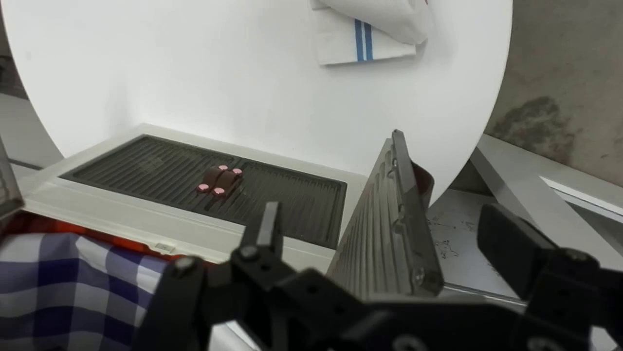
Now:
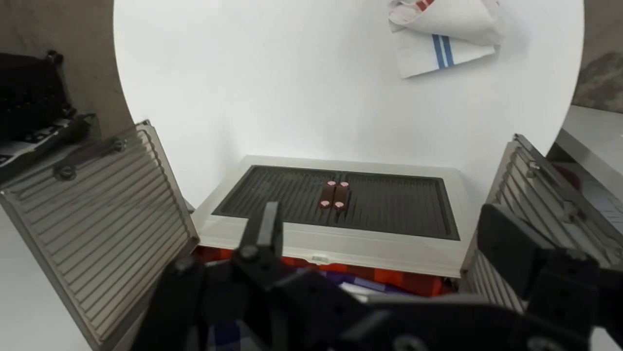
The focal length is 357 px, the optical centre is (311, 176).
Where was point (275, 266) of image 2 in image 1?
on the gripper
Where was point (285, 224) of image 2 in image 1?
[142, 201]
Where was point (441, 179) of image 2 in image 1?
[345, 184]
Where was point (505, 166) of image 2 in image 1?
[378, 167]
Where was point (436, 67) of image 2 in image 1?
[354, 59]
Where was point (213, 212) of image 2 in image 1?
[61, 175]
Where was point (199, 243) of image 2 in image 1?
[23, 207]
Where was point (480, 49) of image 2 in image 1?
[401, 46]
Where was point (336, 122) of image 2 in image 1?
[246, 102]
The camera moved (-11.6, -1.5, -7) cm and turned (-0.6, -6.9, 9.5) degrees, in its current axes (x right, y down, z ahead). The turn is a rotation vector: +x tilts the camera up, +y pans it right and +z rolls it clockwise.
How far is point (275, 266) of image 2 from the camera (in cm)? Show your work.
In image 1: it moves with the camera, so can't triangulate
Depth by eye ≈ 10.9 cm
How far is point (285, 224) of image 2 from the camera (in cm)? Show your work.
In image 1: (142, 201)
Lens distortion: small
Corrected for the turn = (142, 201) rotated by (0.6, 6.9, -9.5) degrees = (198, 219)
Disparity in x = 198 − 285 = -87 px
Pixels from centre = 198 − 311 = -113 px
Depth = (focal length × move right − pixels from centre × move ahead) / disparity = (357 × (-11.6) − (-113) × (-7)) / (-87) = (-4141.2 − 791) / (-87) = -4932.2 / (-87) = 56.7 cm
